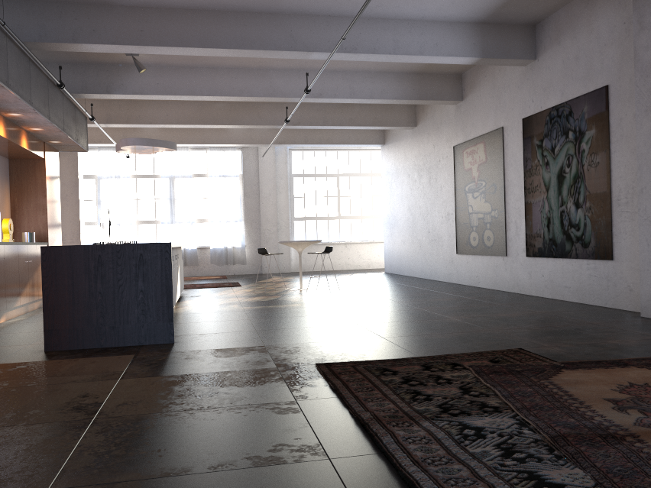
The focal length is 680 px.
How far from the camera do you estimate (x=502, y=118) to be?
35.7 ft

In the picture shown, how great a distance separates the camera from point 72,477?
282 cm

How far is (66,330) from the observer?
252 inches

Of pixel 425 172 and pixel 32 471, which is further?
pixel 425 172

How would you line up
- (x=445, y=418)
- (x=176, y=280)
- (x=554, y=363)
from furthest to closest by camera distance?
(x=176, y=280) → (x=554, y=363) → (x=445, y=418)

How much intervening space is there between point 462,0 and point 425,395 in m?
6.33

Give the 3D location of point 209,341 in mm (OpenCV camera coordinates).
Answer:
(-1097, 933, 6542)

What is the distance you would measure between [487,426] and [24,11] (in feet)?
25.9

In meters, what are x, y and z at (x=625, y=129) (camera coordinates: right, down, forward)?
(3.47, -1.33, 7.63)

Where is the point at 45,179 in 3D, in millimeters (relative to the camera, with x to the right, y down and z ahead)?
(-4632, -1077, 11594)

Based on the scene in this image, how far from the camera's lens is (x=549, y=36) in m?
9.28

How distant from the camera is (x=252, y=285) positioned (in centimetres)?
1500

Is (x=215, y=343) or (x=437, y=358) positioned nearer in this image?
(x=437, y=358)

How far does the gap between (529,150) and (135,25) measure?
5.75m

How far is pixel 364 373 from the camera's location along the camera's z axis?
180 inches

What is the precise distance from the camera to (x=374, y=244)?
21177 millimetres

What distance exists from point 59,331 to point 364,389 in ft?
11.5

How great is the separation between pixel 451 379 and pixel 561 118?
5.92 meters

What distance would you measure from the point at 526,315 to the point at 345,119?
857cm

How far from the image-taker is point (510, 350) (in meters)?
5.26

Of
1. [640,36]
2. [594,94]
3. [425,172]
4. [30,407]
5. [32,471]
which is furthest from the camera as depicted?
[425,172]

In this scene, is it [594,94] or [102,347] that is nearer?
[102,347]

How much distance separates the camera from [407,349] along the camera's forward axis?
5605 millimetres
